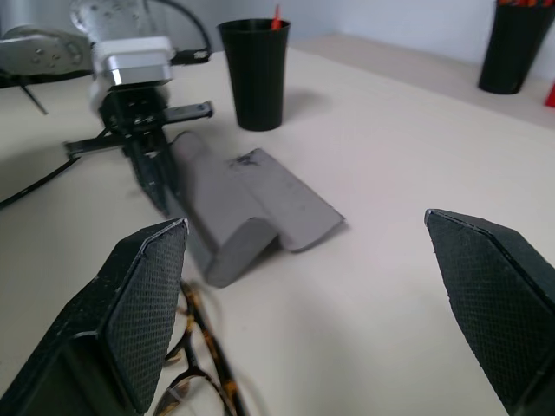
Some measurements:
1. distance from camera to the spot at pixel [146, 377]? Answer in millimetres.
about 70 mm
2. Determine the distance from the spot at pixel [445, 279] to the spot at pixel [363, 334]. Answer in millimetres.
about 117 mm
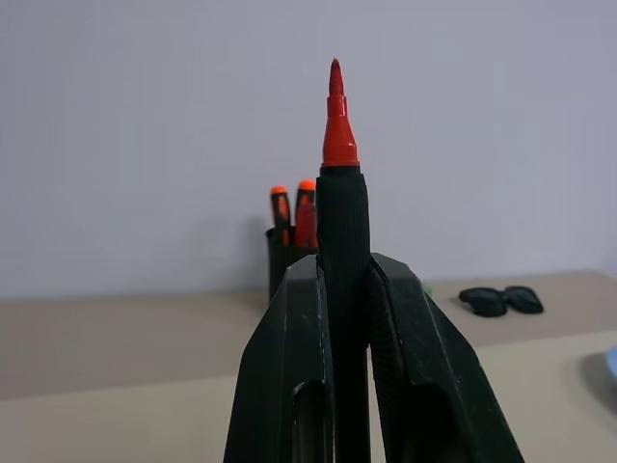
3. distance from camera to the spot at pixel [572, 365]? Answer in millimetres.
about 463 mm
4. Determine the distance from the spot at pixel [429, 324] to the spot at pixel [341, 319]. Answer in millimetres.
about 25 mm
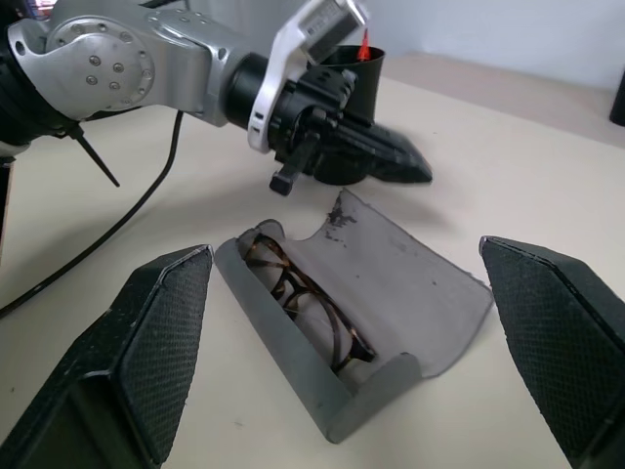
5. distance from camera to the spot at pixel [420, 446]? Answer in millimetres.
about 173 mm
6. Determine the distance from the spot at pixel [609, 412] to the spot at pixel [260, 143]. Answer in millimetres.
about 225 mm
